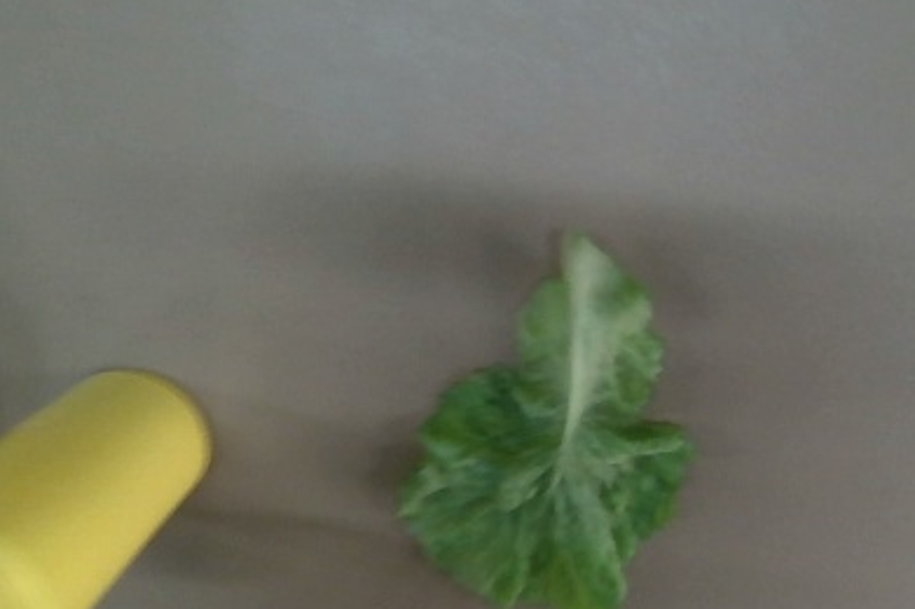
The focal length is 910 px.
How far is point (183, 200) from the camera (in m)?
0.358
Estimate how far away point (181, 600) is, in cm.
42.1
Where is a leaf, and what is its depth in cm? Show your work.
Position in the image: (539, 486)
Endpoints: (465, 584), (659, 337)
Span in pixels = sqrt((659 - 465)^2 + (584 - 337)^2) = 314 px
Physical span ≈ 14.0 cm
Distance from the camera = focal length * physical span / span in pixels = 910 * 14.0 / 314 = 40.6 cm
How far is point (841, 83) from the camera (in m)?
0.343
